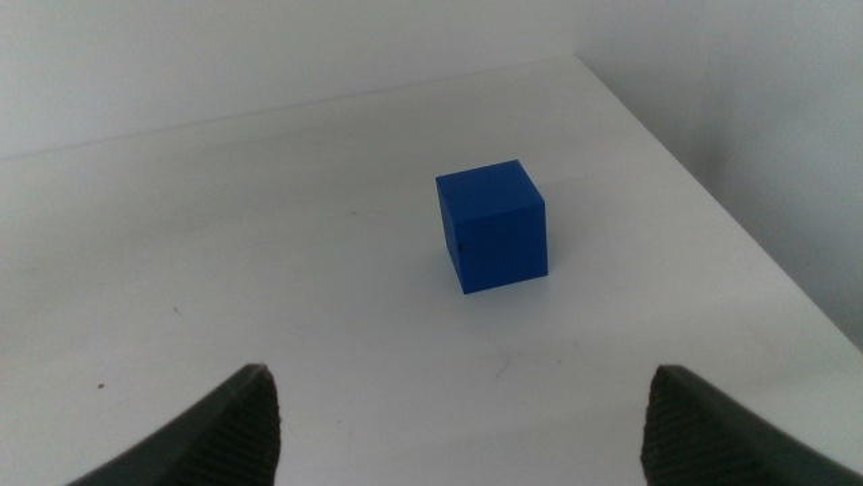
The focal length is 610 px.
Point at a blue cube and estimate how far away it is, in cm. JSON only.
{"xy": [492, 224], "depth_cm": 32.3}
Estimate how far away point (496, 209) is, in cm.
32.2
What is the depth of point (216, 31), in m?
0.579
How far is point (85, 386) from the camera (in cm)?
33.5
